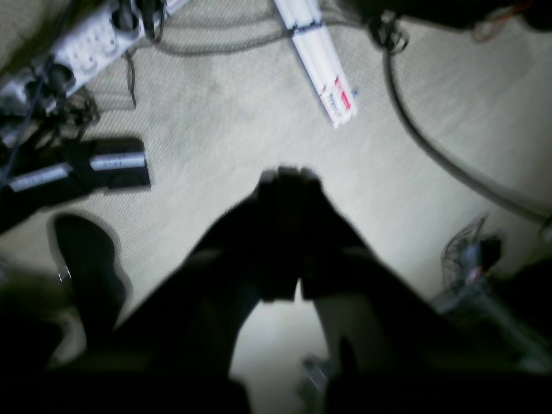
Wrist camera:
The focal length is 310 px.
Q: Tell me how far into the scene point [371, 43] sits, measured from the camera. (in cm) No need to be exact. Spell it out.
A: Fifty-seven centimetres.
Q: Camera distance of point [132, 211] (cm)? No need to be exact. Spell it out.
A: Sixty-five centimetres.
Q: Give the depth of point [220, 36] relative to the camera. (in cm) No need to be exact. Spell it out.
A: Fifty centimetres.
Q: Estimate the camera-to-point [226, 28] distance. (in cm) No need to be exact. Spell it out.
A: Forty-nine centimetres.
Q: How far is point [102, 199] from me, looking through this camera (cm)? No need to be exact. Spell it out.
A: Sixty-one centimetres.
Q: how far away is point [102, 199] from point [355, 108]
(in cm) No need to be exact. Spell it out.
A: Fifty-four centimetres.
